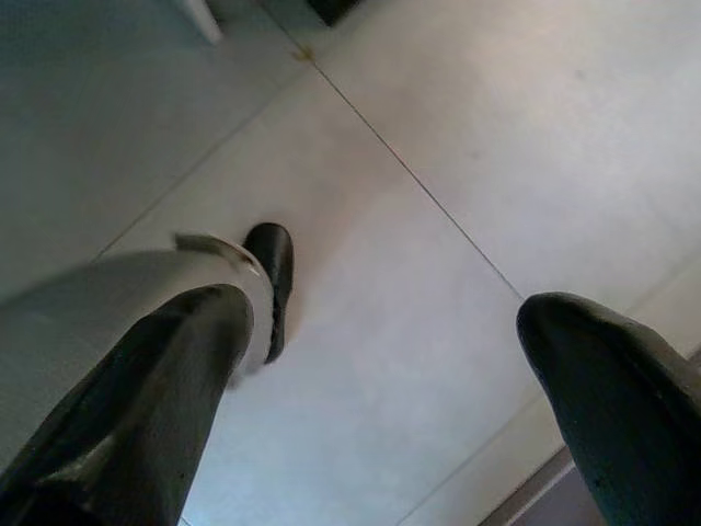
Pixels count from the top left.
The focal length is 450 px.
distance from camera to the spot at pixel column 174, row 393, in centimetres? 6.9 cm.
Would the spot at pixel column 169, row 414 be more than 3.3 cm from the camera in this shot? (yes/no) yes
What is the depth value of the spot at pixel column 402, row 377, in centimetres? About 63.9 cm from the camera.
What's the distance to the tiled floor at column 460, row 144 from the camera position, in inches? 24.2 in.
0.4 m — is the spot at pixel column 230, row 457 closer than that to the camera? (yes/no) no
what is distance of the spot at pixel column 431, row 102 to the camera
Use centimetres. Roughly 60.9 cm.
